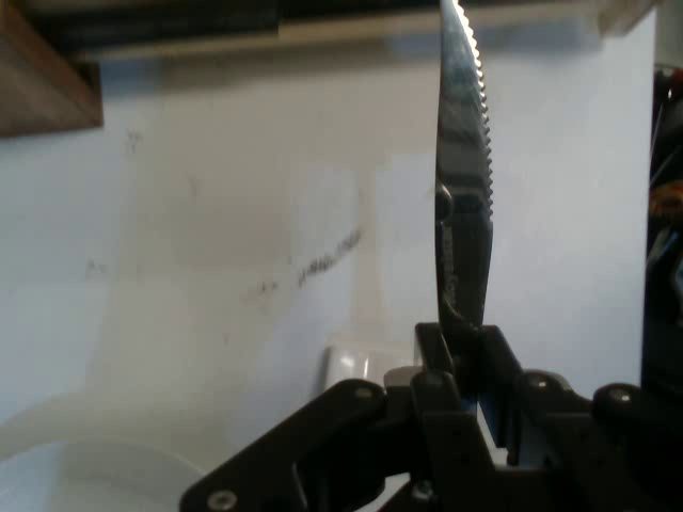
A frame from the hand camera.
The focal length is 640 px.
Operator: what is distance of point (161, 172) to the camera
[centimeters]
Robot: ~37.6 centimetres
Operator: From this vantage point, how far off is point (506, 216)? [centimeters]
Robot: ~38.5 centimetres
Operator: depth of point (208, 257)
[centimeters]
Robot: ~37.2 centimetres
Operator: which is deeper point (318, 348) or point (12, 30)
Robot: point (318, 348)
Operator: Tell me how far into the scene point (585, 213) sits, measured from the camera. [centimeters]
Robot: ~38.8 centimetres
